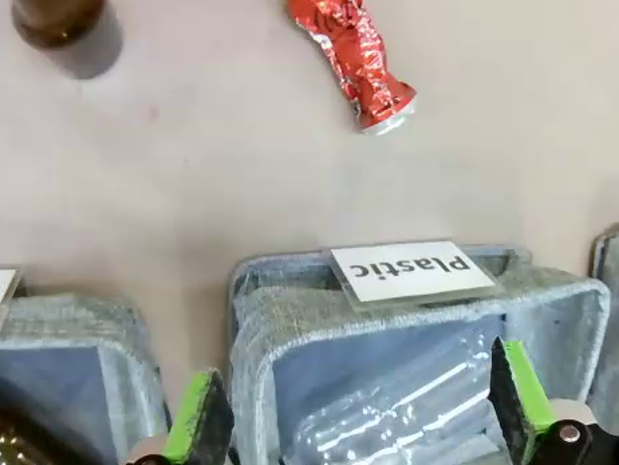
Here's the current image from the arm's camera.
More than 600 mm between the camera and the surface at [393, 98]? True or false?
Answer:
False
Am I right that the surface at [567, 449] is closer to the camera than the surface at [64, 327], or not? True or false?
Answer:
True
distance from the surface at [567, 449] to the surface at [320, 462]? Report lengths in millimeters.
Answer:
353 mm
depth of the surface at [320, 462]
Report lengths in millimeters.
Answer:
395 mm
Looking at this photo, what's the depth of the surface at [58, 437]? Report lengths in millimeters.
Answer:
334 mm
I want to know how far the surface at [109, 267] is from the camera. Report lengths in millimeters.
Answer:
335 mm
